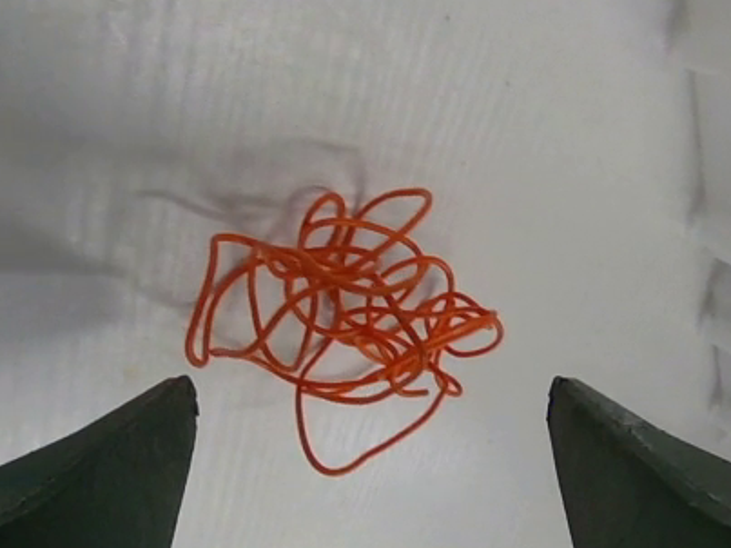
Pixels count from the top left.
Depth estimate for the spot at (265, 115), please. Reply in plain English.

The range from the camera to the spot at (265, 115) is 15.8 cm.

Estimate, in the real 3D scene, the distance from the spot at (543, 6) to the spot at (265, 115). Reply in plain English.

The Euclidean distance from the spot at (543, 6) to the spot at (265, 115) measures 8.5 cm.

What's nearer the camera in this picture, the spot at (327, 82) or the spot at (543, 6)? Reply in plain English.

Looking at the spot at (327, 82) and the spot at (543, 6), the camera sits closer to the spot at (327, 82).

